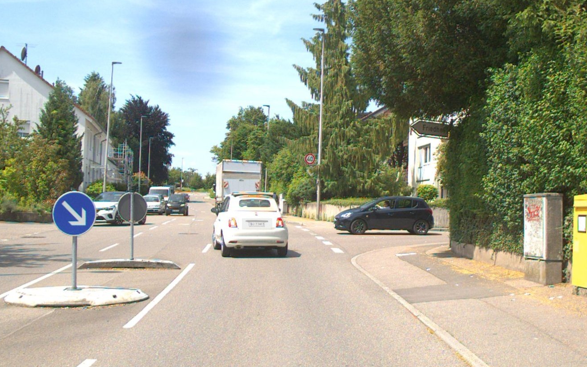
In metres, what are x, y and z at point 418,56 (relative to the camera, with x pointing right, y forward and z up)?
(2.37, 13.65, 2.30)

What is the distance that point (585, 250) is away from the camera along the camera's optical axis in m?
9.58

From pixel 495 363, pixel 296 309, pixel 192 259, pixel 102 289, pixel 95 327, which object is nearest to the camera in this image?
pixel 495 363

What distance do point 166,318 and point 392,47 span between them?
315 inches

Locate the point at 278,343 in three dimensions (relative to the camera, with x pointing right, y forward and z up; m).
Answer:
(-0.15, 7.41, -1.57)

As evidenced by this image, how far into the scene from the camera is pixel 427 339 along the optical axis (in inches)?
301

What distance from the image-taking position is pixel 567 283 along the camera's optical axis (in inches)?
423

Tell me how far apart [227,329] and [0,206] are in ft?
89.7

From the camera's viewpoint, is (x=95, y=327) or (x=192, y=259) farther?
(x=192, y=259)

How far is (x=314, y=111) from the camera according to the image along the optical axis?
4620 cm

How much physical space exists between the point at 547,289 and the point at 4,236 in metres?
19.8

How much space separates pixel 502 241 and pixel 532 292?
344 centimetres

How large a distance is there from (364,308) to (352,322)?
1.12 meters

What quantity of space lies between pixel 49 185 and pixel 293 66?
1759 centimetres

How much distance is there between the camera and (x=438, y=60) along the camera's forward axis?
13.4 m

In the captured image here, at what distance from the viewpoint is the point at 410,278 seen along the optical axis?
12821mm

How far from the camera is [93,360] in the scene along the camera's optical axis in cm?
665

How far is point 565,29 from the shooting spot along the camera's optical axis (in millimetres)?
9869

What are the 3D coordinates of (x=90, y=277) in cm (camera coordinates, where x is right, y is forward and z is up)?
(-366, 1313, -162)

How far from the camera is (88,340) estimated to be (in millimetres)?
7585

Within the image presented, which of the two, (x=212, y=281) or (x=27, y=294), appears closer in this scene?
(x=27, y=294)

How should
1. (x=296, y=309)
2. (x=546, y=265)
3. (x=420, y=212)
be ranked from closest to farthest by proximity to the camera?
(x=296, y=309) < (x=546, y=265) < (x=420, y=212)
